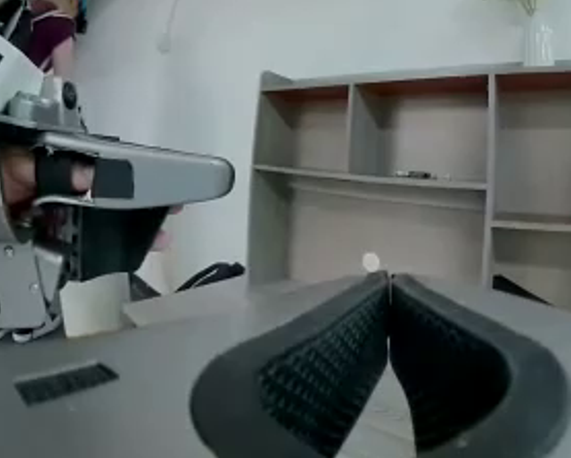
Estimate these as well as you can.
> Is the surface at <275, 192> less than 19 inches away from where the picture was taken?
nope
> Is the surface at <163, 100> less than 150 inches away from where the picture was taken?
yep
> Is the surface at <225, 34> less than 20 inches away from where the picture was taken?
nope
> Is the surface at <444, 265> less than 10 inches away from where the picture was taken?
nope
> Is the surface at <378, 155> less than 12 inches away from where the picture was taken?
nope
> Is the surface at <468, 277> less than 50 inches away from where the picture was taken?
yep
